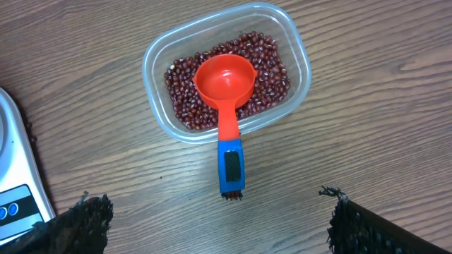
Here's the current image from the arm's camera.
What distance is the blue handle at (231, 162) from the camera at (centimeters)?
19.9 cm.
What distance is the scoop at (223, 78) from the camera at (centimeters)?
26.6 cm.
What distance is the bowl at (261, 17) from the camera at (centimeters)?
23.4 cm.
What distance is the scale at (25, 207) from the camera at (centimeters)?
27.5 cm.
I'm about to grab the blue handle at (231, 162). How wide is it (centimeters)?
2.2 cm.
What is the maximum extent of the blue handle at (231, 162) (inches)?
1.7 in.
